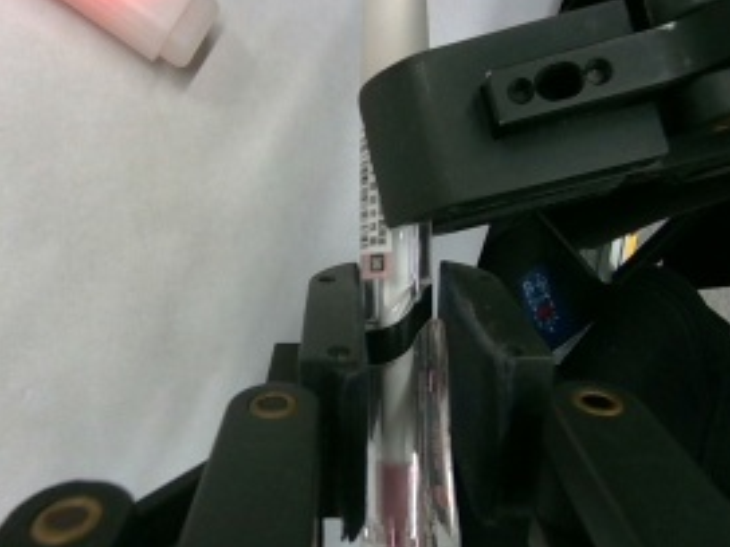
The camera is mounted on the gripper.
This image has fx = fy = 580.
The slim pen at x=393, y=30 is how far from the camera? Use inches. 3.7 inches
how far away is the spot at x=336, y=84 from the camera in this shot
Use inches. 7.2 inches
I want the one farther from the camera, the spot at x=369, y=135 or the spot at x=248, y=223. the spot at x=248, y=223
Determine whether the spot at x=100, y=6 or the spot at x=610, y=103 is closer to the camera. the spot at x=610, y=103
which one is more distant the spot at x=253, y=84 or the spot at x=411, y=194 the spot at x=253, y=84
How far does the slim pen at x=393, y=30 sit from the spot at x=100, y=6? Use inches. 3.2 inches
